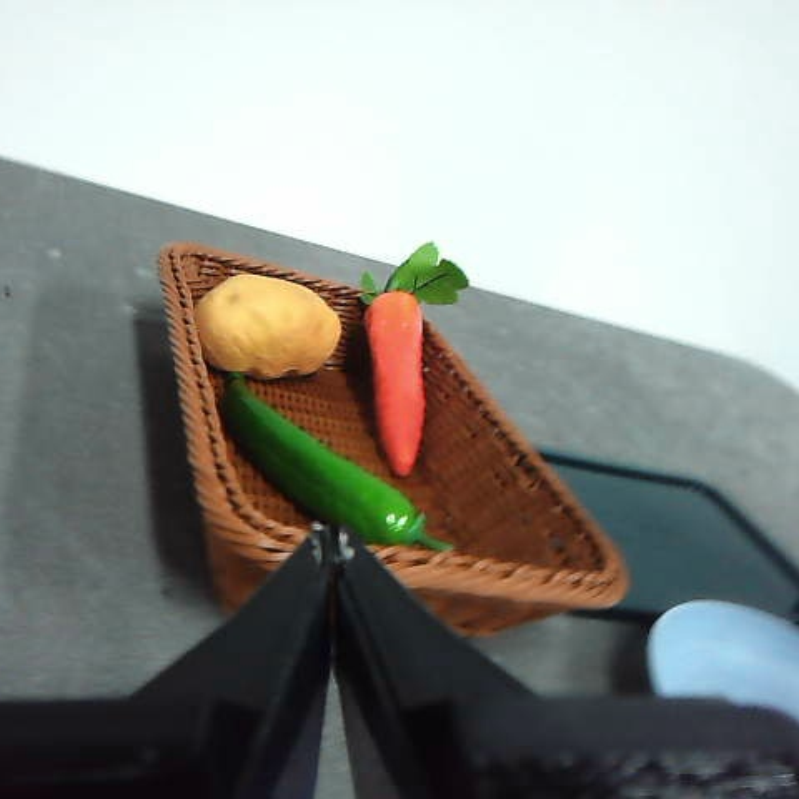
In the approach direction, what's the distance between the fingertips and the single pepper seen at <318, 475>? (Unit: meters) around 0.205 m
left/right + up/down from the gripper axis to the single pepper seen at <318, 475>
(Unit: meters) left: 0.006 m, down: 0.085 m
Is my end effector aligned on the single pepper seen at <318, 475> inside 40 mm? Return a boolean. false
